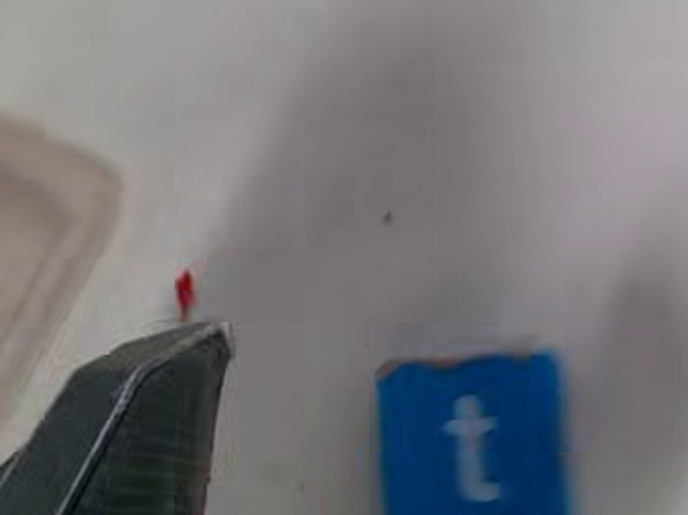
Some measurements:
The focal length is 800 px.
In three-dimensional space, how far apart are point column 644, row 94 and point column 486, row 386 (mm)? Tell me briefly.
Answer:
Somewhere around 70 millimetres.
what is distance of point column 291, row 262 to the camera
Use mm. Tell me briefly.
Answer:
Depth: 154 millimetres.
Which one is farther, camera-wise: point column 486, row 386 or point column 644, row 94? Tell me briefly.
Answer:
I think point column 644, row 94.
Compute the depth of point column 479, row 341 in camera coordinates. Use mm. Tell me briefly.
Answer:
It's about 142 millimetres away.
